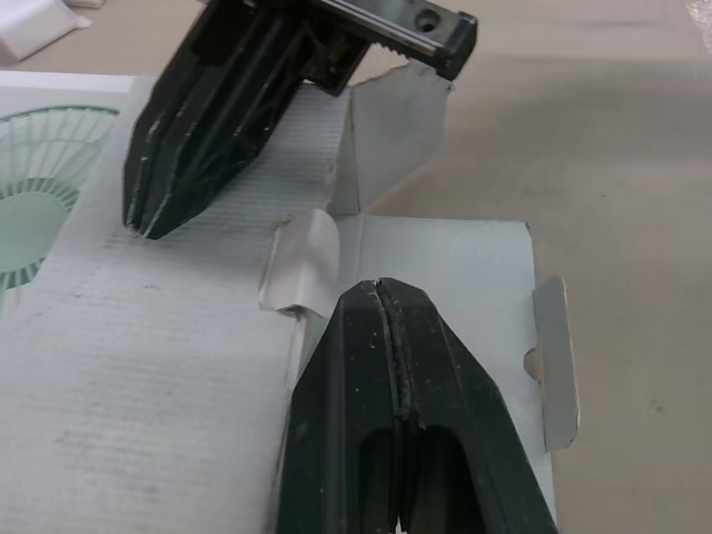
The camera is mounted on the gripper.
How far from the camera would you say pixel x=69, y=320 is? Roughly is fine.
approx. 12cm
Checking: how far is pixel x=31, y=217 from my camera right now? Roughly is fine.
approx. 14cm
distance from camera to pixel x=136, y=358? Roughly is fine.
approx. 11cm
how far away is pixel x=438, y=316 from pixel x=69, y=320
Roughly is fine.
approx. 10cm
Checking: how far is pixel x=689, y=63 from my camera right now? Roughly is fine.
approx. 28cm
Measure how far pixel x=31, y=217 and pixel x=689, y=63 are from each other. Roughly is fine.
approx. 37cm
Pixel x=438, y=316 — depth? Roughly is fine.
approx. 8cm
